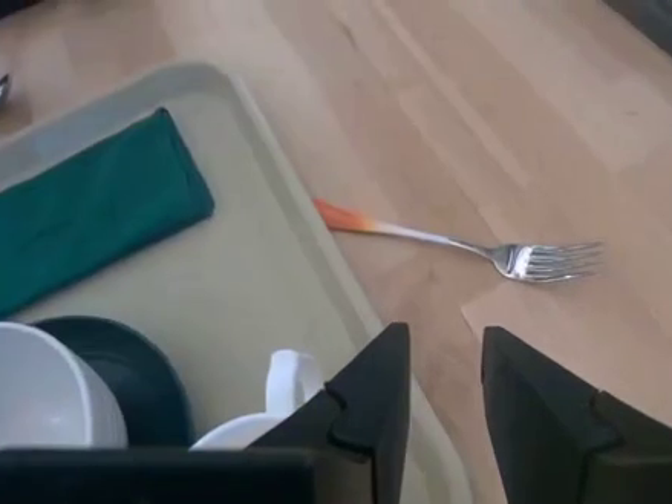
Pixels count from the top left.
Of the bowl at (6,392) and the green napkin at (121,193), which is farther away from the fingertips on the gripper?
the green napkin
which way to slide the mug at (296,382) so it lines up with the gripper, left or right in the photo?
right
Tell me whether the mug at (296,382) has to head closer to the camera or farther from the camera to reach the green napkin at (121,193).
farther
